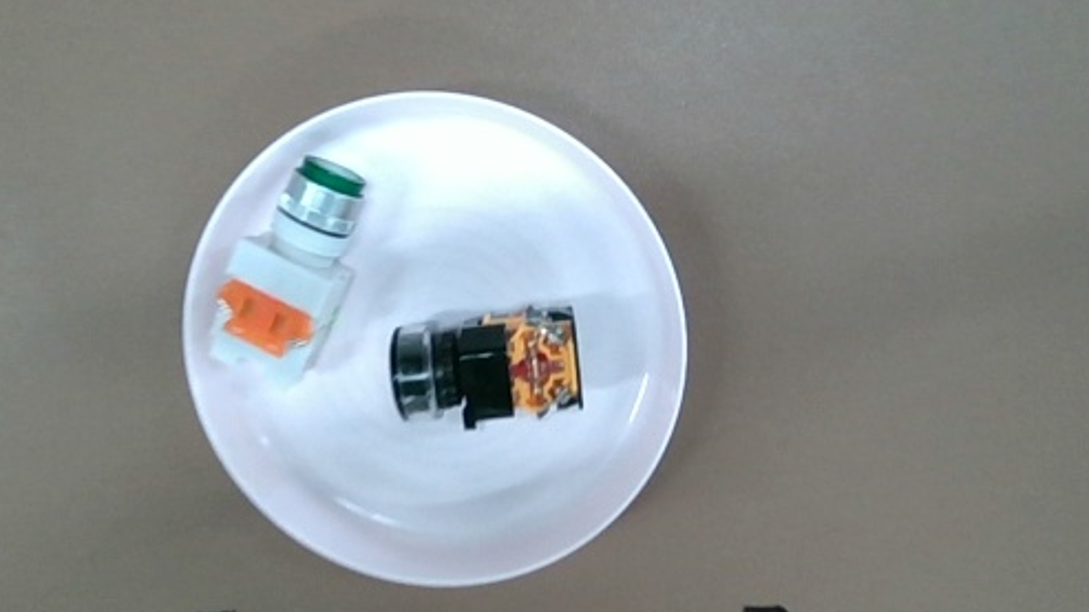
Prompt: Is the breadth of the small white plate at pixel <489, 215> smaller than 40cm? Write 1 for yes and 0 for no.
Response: 1

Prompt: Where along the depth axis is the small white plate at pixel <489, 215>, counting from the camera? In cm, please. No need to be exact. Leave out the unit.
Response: 32

